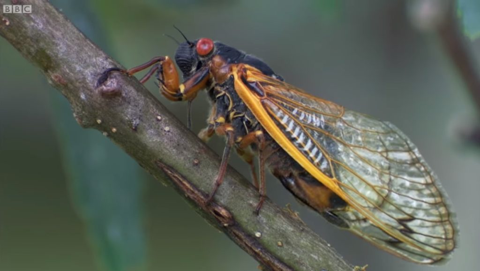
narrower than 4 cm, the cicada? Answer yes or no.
Yes
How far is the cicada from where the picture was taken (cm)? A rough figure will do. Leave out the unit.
10
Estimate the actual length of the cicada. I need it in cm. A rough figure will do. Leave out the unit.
4
